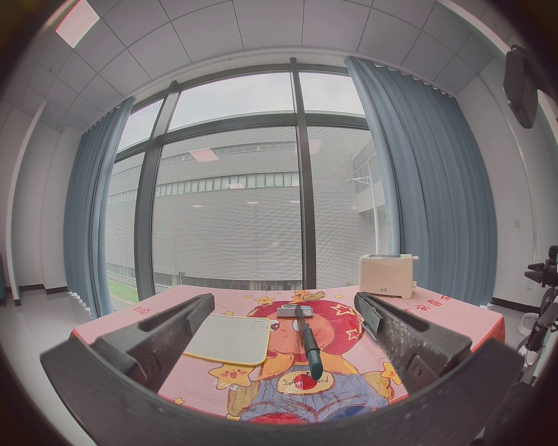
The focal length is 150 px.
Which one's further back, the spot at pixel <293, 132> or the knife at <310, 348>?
The spot at pixel <293, 132>.

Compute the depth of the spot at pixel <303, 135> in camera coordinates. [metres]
1.067 metres.

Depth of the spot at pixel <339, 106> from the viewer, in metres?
1.144 metres.

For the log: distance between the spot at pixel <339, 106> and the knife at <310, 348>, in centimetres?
165.8 centimetres.

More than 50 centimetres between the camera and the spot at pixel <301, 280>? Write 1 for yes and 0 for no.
1

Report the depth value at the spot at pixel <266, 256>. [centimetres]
106.8 centimetres.

